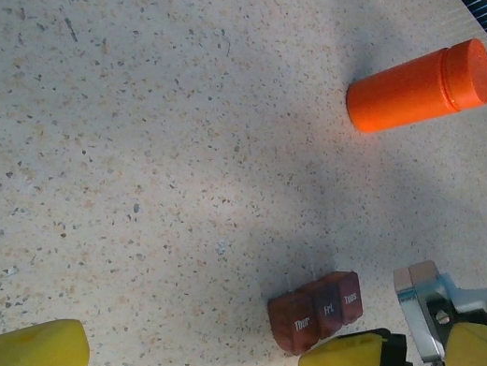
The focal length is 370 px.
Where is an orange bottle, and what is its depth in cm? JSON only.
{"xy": [443, 81], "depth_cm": 27.6}
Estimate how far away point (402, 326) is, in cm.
38.5
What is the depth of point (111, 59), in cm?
20.9
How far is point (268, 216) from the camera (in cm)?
27.7
